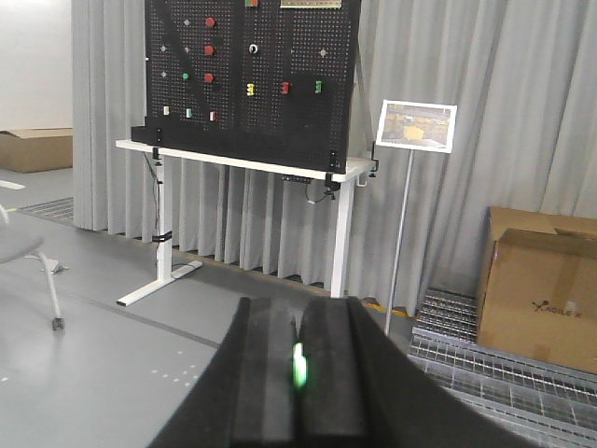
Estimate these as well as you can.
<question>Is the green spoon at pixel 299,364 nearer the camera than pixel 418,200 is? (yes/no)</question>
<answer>yes</answer>
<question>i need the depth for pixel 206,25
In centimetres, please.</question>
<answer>The depth is 190.4 cm.</answer>
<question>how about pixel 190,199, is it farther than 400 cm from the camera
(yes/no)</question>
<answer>no</answer>
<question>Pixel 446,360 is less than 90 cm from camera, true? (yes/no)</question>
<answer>no</answer>
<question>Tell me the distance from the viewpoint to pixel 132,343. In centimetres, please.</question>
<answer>Its depth is about 203.2 cm.</answer>
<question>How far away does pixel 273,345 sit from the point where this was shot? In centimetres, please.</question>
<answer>The camera is 10.0 cm from pixel 273,345.</answer>
